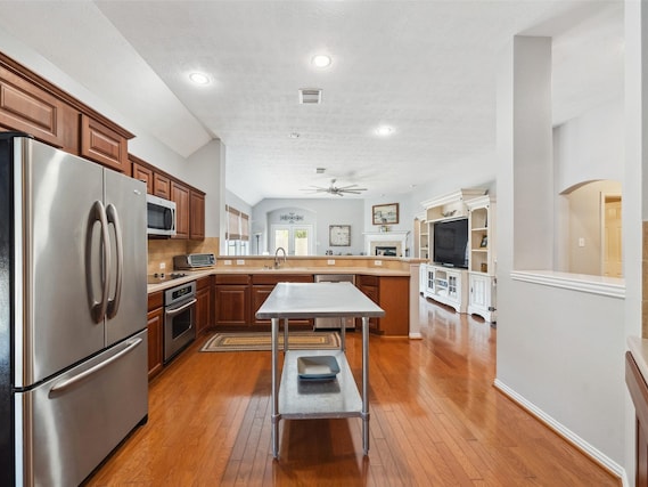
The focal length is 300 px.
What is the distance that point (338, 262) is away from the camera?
4.89 m

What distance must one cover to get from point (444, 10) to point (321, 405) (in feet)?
8.97

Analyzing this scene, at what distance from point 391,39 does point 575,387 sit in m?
2.72

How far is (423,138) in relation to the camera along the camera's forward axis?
4.67m

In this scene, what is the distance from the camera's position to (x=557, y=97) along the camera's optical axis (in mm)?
3410

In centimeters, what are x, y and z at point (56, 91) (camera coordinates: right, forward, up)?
(-136, 150, 77)

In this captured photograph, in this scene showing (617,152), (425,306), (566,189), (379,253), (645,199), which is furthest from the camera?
(379,253)

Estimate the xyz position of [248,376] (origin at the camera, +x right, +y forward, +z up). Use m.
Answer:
(-0.70, 2.78, -1.23)

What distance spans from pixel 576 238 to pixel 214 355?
195 inches

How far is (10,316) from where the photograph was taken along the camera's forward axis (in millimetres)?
1194

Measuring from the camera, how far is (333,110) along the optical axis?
143 inches

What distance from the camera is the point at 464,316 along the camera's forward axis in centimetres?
532

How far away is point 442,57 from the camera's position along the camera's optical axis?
2.63 meters

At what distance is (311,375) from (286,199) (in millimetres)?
8558

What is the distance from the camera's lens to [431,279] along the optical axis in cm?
696

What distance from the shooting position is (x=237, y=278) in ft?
14.0

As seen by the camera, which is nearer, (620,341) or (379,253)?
(620,341)

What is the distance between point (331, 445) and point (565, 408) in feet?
4.89

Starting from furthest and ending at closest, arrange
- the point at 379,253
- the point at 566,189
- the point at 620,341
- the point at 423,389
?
the point at 379,253 > the point at 566,189 > the point at 423,389 > the point at 620,341

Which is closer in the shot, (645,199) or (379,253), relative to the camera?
(645,199)

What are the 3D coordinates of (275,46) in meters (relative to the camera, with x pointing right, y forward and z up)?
(-0.40, 2.46, 1.61)

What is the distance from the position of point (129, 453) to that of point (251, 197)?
784cm

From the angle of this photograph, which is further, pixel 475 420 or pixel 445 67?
pixel 445 67
